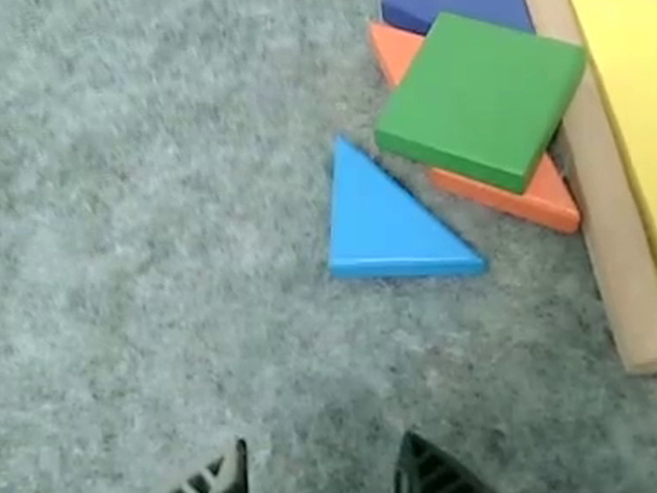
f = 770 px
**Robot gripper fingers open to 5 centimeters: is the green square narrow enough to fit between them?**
Yes

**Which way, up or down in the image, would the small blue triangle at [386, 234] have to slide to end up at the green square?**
up

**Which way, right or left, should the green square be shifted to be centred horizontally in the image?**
left

